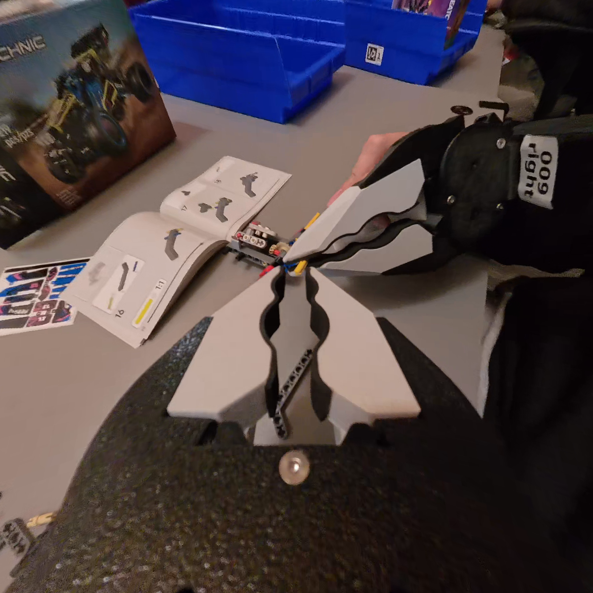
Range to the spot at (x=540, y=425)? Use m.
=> 0.172
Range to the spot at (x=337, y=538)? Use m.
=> 0.041
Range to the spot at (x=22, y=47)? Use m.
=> 0.212
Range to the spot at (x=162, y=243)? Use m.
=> 0.238
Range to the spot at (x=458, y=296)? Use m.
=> 0.228
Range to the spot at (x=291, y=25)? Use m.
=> 0.449
